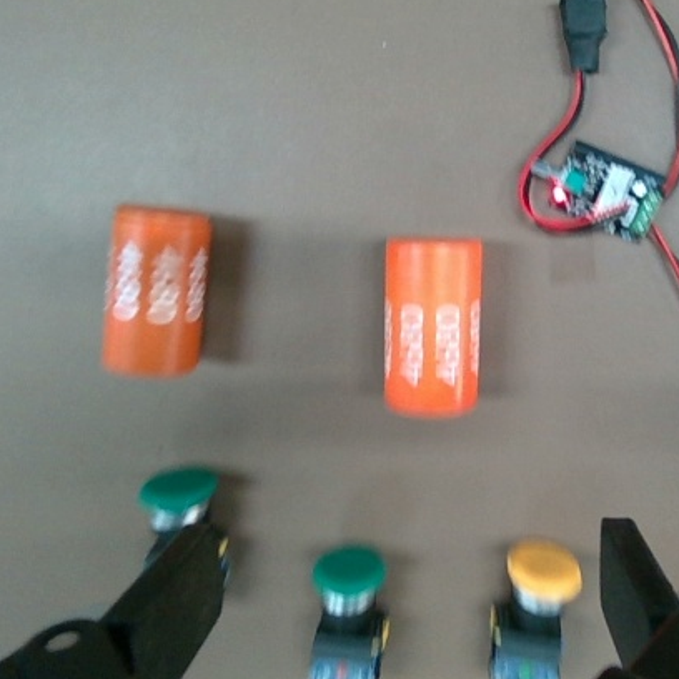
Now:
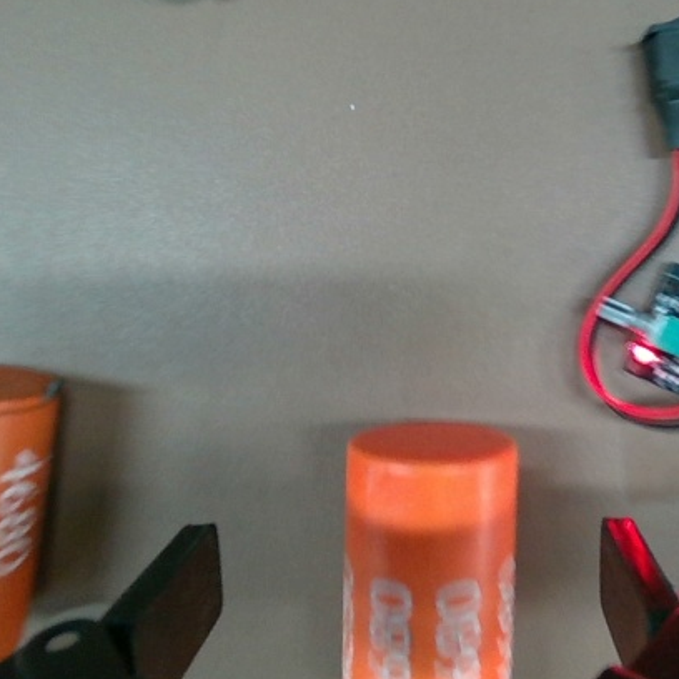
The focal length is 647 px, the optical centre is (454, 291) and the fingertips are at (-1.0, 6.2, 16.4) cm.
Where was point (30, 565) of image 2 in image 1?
[202, 320]
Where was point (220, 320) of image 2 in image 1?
[305, 178]
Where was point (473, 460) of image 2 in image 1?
[456, 244]
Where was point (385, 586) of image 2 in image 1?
[409, 309]
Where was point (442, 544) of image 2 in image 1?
[439, 287]
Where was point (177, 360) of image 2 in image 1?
[280, 202]
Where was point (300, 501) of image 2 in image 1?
[356, 286]
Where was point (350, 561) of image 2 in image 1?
[389, 302]
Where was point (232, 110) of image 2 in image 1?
[309, 47]
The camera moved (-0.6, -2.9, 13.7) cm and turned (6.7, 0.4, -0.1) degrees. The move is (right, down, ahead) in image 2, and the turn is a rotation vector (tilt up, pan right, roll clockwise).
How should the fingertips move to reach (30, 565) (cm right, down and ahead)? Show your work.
Match in image 1: (202, 320)
Lens distortion: small
With the camera's turn undone = (202, 320) rotated by (-6.7, -0.4, 0.1) degrees = (194, 396)
Parallax in y = 396 - 565 = -169 px
Pixels from centre = 396 - 291 = 105 px
Depth = (focal length · move down - pixels from centre · move ahead) / parallax = (647 · (-2.9) - 105 · 13.7) / (-169) = (-1876.3 - 1438.5) / (-169) = -3314.8 / (-169) = 19.6 cm
Right of the camera ≈ -13.0 cm
Down from the camera ≈ 8.4 cm
From the fingertips = (right, down, depth) - fingertips = (-13.0, 8.4, 19.6) - (-1.0, 6.2, 16.4) = (-12.0, 2.2, 3.2) cm
Would the fingertips close on that exact spot? no
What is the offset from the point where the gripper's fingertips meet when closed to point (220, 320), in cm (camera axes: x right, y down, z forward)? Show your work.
Match in image 1: (305, 178)
Lens distortion: small
With the camera's turn undone = (305, 178) rotated by (-6.7, -0.4, 0.1) degrees = (302, 254)
Parallax in x = 302 - 220 = 82 px
Pixels from centre = 302 - 454 = -152 px
Depth = (focal length · move right - pixels from centre · move ahead) / parallax = (647 · (-0.6) - (-152) · 13.7) / 82 = (-388.2 - (-2082.4)) / 82 = 1694.2 / 82 = 20.7 cm
Right of the camera = (x - centre x) · depth / focal length = (220 - 454) · 20.7 / 647 = -7.5 cm
Down from the camera = (y - centre y) · depth / focal length = (320 - 291) · 20.7 / 647 = 0.9 cm
From the fingertips = (right, down, depth) - fingertips = (-7.5, 0.9, 20.7) - (-1.0, 6.2, 16.4) = (-6.5, -5.3, 4.3) cm
Would the fingertips close on that exact spot? no
